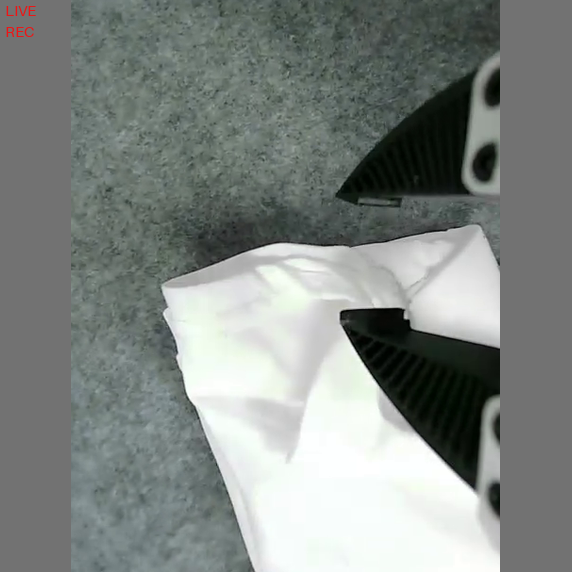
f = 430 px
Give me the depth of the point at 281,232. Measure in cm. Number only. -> 19.5
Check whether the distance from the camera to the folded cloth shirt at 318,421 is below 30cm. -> Yes.
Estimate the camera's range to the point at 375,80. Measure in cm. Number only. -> 19.9
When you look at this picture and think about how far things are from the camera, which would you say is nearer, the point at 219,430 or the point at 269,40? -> point at 219,430
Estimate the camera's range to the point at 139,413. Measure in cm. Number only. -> 19.0
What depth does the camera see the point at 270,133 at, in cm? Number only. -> 19.9
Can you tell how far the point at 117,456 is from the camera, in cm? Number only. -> 18.9
